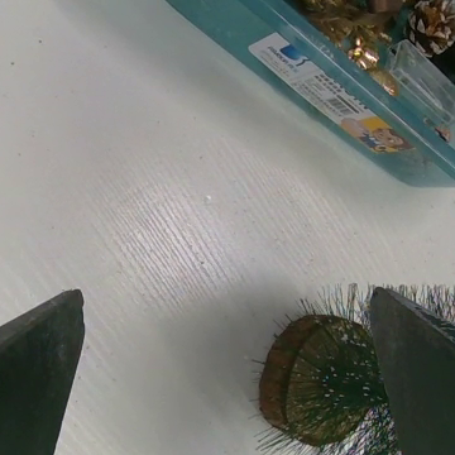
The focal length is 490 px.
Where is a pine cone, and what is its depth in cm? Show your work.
Pixel: (434, 28)
Edges: (416, 6), (454, 41)
Apparent span = √((454 - 416)² + (41 - 6)²) = 52 px
Real span ≈ 4.2 cm
Distance = focal length × real span / apparent span = 490 × 4.2 / 52 = 39.6 cm
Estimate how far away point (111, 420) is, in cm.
26.0
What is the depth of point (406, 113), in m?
0.29
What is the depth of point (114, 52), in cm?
28.3
